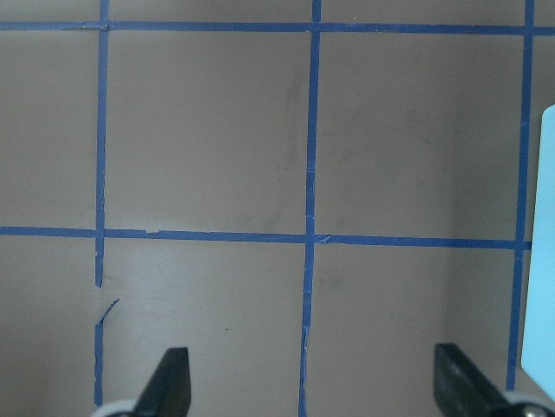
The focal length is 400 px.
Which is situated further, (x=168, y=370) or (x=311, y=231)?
(x=311, y=231)

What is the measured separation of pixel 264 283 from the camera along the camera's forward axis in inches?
18.42

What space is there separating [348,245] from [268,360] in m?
0.164

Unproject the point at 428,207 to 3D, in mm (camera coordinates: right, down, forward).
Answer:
(167, 2, 458)

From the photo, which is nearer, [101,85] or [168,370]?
[168,370]

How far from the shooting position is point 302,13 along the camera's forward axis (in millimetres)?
451

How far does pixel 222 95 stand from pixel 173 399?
15.13 inches

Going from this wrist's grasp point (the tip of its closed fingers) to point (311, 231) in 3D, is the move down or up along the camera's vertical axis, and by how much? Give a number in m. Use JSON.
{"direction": "up", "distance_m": 0.030}

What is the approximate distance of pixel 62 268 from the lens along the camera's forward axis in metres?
0.474

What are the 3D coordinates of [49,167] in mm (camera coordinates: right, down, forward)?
(-273, -45, 468)

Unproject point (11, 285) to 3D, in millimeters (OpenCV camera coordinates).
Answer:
(-324, 95, 476)

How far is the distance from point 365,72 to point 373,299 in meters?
0.259

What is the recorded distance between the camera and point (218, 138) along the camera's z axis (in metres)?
0.461

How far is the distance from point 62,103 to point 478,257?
51.2 cm

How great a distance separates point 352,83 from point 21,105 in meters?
0.385

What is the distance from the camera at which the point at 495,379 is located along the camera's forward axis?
46.5 cm

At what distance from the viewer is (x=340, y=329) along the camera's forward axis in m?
0.468

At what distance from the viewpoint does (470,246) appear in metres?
0.458

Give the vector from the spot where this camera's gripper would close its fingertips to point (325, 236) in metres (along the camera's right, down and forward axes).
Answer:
(0.039, -0.024, 0.303)

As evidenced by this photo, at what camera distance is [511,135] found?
451 millimetres

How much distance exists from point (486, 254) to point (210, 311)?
1.071 feet

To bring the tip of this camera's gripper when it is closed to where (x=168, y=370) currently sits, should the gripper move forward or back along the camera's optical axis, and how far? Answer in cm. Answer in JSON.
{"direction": "back", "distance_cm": 3.4}

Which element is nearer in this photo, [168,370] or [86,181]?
[168,370]

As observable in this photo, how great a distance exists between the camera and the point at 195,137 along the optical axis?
462 millimetres

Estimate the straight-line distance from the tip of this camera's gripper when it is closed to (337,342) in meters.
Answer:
0.329
